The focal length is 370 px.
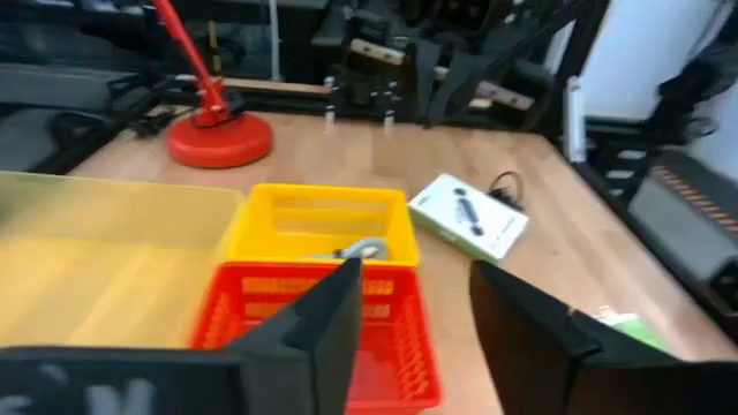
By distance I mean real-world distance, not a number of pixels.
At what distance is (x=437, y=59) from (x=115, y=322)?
33.8 centimetres

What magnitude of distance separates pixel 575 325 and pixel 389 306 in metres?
0.257

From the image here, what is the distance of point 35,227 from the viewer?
36.0cm

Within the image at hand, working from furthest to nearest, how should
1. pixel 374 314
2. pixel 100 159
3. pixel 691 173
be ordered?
pixel 691 173, pixel 100 159, pixel 374 314

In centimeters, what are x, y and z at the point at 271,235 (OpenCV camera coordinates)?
(-10.7, 2.5, 39.4)

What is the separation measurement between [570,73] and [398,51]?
1.500 ft

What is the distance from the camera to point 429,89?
305mm

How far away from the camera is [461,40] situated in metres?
0.329

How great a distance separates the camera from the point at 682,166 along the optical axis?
2697mm

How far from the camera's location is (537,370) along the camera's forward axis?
0.068m

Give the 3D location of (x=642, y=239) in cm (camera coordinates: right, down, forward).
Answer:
(33.5, 3.4, 45.8)

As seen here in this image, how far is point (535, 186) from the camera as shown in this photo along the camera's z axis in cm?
55.1

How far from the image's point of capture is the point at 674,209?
216.3cm

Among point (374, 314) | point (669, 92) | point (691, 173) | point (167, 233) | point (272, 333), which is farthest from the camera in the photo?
point (691, 173)

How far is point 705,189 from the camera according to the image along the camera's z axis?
7.904 ft

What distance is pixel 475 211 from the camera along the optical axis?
1.406 feet

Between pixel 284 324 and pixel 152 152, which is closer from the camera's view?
pixel 284 324

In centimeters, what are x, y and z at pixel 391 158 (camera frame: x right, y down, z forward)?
(2.9, -8.2, 57.9)

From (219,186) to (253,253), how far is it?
17.2cm

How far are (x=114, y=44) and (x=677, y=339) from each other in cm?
343.4

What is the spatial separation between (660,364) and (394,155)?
55.9 cm

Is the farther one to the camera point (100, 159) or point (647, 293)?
point (100, 159)

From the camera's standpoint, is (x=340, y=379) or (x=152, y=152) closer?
(x=340, y=379)
